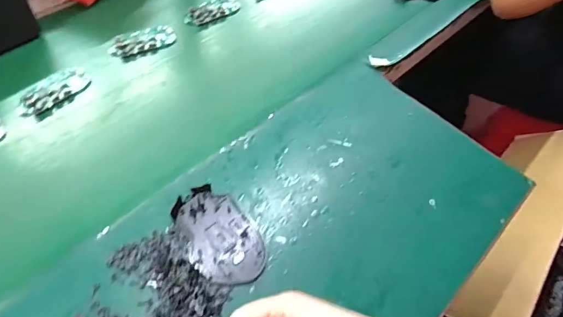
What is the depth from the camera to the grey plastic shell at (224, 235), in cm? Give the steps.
Edges: (179, 197), (250, 284)
Real span parallel to the image plane ≈ 12.0 cm
Apparent span = √((250 - 179)² + (284 - 197)²) = 112 px
Focal length ≈ 400 px
Distance = focal length · real span / apparent span = 400 · 12.0 / 112 = 42.9 cm
